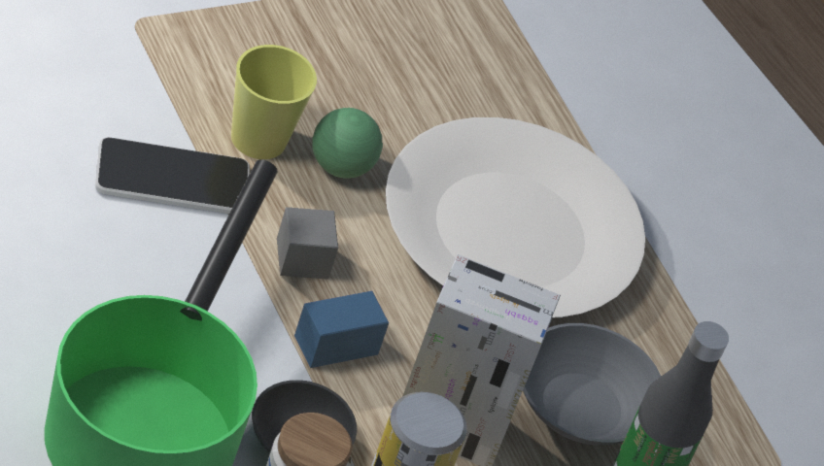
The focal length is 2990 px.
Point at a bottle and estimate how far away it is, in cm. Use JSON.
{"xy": [676, 406], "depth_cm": 252.9}
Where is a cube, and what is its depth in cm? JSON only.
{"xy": [307, 243], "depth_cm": 271.1}
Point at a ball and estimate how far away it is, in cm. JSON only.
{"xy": [347, 143], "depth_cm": 279.2}
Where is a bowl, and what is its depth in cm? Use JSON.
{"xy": [589, 382], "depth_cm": 273.3}
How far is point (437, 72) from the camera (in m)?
2.967
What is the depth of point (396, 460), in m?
2.505
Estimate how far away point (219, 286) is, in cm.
259.1
